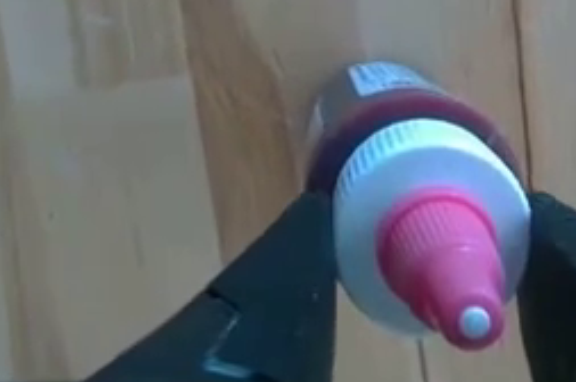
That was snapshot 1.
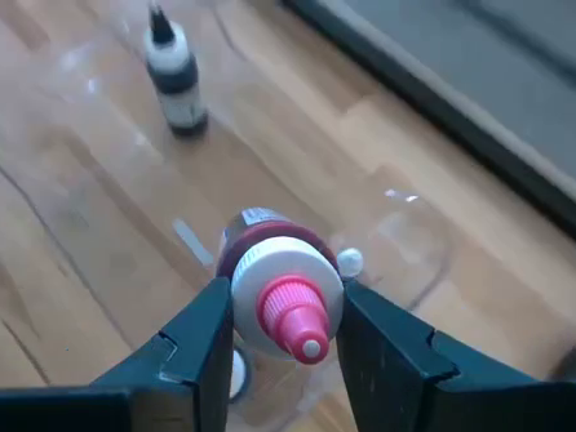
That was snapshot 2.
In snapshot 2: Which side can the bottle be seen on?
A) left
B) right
A)
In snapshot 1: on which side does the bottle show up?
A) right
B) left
A)
